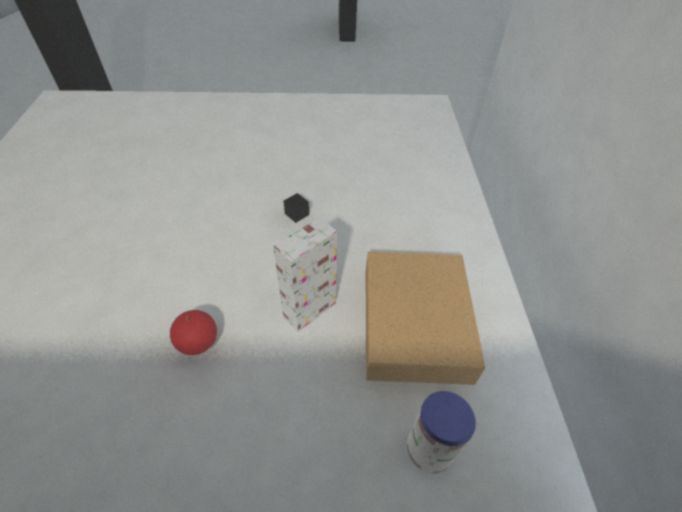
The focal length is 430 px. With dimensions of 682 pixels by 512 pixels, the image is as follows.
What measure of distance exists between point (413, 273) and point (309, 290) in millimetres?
188

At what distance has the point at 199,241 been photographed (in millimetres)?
847

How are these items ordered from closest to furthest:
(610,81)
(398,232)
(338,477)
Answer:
1. (338,477)
2. (610,81)
3. (398,232)

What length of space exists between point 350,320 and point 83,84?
1.469 metres

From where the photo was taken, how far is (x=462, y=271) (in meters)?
0.733

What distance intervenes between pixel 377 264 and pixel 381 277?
2.9cm

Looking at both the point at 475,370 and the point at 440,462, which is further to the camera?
the point at 475,370

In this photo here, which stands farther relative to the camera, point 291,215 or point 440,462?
point 291,215

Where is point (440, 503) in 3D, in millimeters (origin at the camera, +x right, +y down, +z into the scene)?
(129, 322, 555)

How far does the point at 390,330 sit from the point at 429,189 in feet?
1.408

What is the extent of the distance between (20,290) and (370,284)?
0.622m

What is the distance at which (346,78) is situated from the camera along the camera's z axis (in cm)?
265.3

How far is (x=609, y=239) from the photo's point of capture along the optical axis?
2.325ft

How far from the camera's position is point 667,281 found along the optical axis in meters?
0.588

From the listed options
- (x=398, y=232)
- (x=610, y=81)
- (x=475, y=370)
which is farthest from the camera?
(x=398, y=232)

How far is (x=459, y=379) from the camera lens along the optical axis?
0.649m

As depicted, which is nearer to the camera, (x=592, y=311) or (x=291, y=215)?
(x=592, y=311)

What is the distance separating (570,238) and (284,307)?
22.08 inches

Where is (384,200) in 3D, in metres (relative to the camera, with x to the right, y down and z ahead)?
(0.096, -0.121, 0.937)

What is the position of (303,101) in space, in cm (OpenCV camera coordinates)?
(-10.7, -43.7, 120.4)

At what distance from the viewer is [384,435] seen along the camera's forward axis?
24.00 inches

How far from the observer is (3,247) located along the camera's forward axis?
82.5cm

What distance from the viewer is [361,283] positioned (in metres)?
0.787
